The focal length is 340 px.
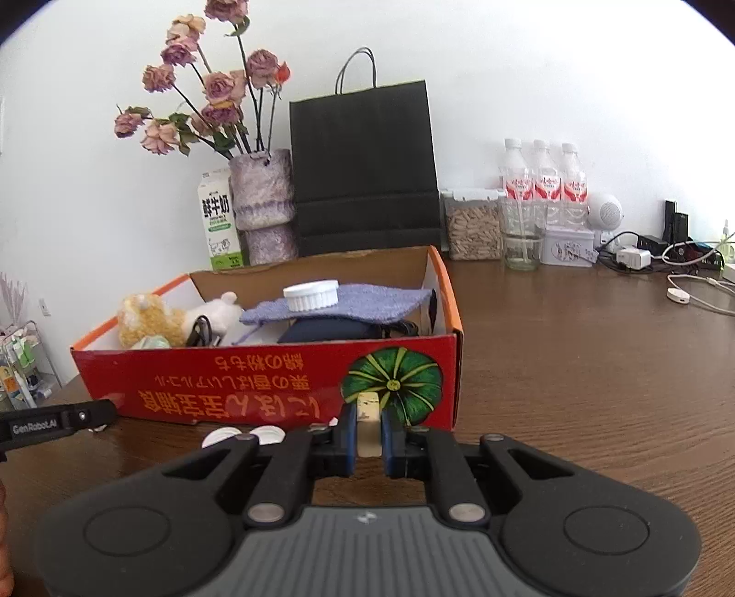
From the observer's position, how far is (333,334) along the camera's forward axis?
0.714ft

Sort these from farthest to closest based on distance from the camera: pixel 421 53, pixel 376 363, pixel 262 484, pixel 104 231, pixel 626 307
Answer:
pixel 104 231 > pixel 421 53 > pixel 626 307 > pixel 376 363 > pixel 262 484

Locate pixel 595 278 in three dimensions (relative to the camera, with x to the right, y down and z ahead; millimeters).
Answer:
(358, -83, 451)

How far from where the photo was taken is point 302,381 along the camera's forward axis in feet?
0.653

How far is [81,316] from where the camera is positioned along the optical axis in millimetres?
975

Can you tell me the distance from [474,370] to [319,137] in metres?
0.494

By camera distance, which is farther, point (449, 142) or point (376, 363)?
point (449, 142)

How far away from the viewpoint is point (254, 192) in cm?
57.5

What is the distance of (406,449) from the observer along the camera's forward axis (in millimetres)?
94

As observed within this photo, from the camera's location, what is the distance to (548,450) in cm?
18.1

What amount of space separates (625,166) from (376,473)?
2.576 feet

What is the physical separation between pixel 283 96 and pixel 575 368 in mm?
725

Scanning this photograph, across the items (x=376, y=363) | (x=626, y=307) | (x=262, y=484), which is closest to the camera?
(x=262, y=484)

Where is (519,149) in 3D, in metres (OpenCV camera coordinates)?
(0.289, -0.349, 0.542)

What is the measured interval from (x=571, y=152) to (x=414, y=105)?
1.077ft

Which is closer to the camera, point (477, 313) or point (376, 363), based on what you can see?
point (376, 363)

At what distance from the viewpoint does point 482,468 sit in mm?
82

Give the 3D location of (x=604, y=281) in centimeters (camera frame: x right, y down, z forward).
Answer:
(36.6, -7.7, 43.5)

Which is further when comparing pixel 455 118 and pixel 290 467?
pixel 455 118

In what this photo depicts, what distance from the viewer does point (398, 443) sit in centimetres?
9.6

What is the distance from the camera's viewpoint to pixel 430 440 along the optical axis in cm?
9.1

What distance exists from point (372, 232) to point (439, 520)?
1.880 ft

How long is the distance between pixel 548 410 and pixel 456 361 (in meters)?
0.091
